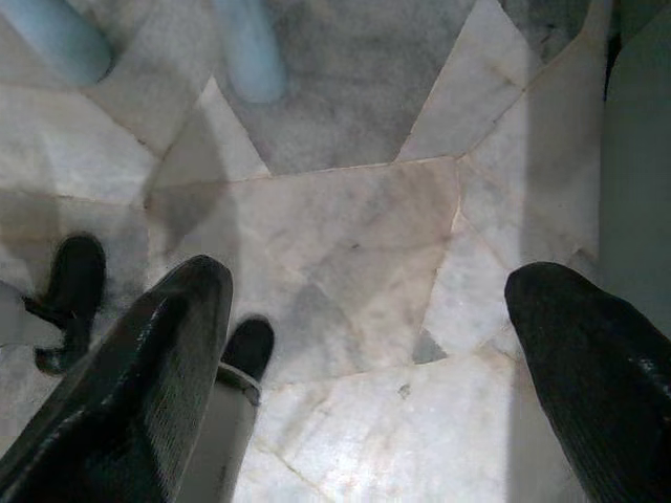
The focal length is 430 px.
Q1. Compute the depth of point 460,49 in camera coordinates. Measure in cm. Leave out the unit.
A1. 68.6

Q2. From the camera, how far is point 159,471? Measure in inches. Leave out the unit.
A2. 2.5

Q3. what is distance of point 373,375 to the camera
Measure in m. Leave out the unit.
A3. 0.648

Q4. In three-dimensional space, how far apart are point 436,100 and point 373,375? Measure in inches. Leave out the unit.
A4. 17.5

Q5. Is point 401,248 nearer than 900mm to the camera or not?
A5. yes

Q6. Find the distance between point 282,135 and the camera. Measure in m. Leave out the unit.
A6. 0.652

